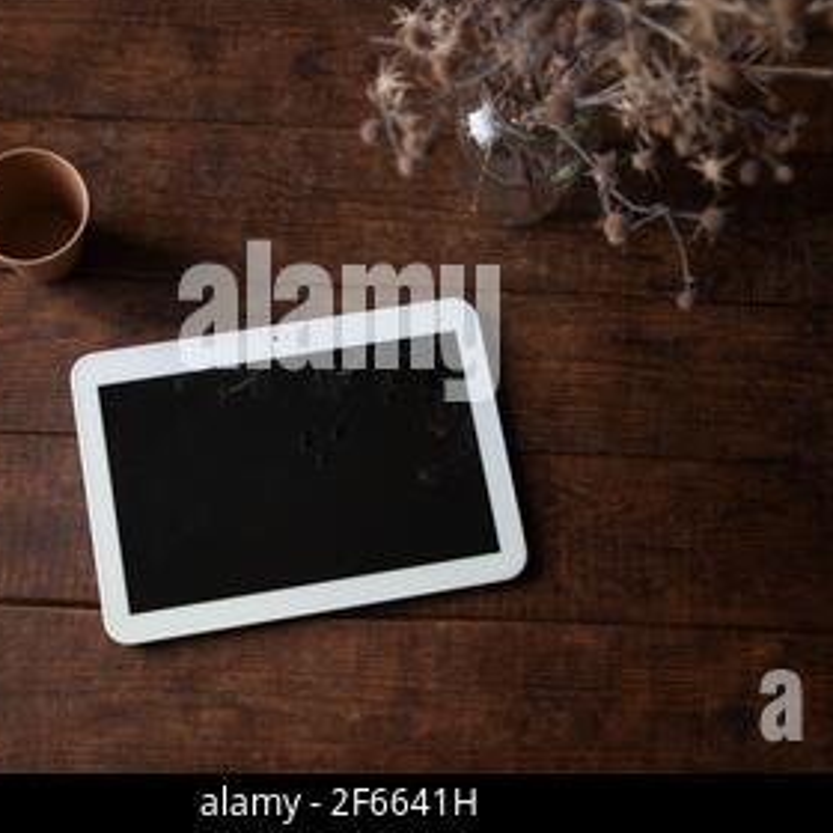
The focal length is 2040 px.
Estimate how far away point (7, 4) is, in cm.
125.7
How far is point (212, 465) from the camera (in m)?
1.19
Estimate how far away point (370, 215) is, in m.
1.24
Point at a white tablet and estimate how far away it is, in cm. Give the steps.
Location: (293, 468)
Edges: (90, 504), (501, 438)
Apparent size = sqrt((501 - 90)^2 + (504 - 438)^2) = 416 px
Actual size: about 24.3 cm
Depth = focal length * actual size / apparent size = 2040 * 24.3 / 416 = 119.2 cm
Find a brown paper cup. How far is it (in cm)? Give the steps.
Location: (28, 212)
Edges: (1, 156), (60, 275)
Apparent size = sqrt((60 - 1)^2 + (275 - 156)^2) = 133 px
Actual size: about 7.8 cm
Depth = focal length * actual size / apparent size = 2040 * 7.8 / 133 = 119.6 cm
